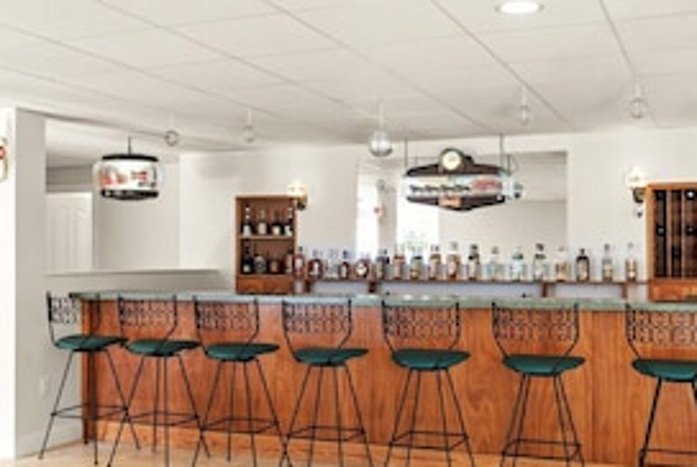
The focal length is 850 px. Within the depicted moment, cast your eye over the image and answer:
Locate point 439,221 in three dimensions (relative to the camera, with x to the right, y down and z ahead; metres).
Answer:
(1.51, -0.18, 13.91)

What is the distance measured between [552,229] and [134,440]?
881 cm

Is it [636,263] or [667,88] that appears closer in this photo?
[667,88]

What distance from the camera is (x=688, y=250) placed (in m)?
7.19

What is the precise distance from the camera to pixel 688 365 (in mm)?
4392

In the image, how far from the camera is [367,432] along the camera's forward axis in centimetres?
579

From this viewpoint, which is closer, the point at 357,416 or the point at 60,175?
the point at 357,416

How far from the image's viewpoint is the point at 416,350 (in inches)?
209

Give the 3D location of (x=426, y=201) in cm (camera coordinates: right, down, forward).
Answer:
(56, -22, 597)

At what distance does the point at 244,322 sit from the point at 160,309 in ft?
2.41

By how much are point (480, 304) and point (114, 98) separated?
2881 mm

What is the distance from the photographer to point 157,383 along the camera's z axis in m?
6.55

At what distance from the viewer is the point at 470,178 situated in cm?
573

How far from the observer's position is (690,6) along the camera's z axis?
146 inches

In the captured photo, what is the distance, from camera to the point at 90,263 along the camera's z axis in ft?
34.6

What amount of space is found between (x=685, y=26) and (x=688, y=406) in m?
2.26

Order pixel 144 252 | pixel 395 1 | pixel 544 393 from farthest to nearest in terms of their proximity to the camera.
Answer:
1. pixel 144 252
2. pixel 544 393
3. pixel 395 1

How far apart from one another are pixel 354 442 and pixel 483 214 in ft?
29.5

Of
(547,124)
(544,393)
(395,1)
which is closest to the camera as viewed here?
(395,1)

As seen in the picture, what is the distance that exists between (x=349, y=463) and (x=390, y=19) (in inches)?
122

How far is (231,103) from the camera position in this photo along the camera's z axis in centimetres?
617

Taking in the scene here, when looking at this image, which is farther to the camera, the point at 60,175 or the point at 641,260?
the point at 60,175

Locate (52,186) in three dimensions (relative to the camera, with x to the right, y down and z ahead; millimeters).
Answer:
(-3638, -573, 10788)
